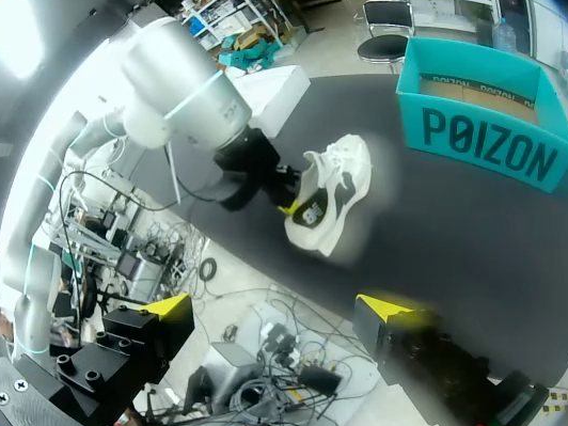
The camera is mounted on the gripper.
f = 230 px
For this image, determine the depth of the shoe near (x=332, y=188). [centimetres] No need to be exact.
41 centimetres

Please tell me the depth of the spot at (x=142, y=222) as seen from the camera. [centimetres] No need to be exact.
272 centimetres

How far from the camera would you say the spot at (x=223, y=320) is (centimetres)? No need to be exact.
141 centimetres

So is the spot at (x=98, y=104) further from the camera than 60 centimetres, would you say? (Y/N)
Y

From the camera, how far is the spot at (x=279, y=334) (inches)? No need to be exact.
41 inches

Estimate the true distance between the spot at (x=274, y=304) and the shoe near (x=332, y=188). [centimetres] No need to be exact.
96 centimetres

